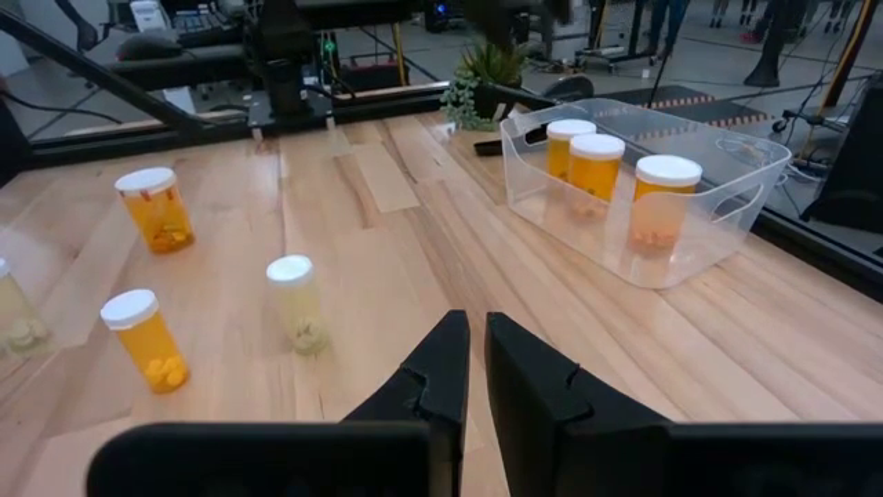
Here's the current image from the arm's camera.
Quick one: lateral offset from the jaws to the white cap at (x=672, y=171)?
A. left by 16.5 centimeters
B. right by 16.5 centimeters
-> B.
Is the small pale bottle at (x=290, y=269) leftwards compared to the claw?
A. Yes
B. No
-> A.
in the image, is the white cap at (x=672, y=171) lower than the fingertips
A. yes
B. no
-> B.
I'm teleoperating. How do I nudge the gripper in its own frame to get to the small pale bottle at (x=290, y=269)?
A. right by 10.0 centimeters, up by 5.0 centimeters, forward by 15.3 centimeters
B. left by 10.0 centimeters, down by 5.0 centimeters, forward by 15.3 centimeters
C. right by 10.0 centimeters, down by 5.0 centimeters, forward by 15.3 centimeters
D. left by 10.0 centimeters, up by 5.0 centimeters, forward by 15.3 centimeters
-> B.
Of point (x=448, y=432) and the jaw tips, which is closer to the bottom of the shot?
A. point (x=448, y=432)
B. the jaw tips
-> A.
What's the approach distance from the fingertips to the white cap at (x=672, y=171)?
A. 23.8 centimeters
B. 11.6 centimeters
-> A.
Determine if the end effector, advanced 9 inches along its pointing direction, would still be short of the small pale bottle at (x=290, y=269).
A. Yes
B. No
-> B.
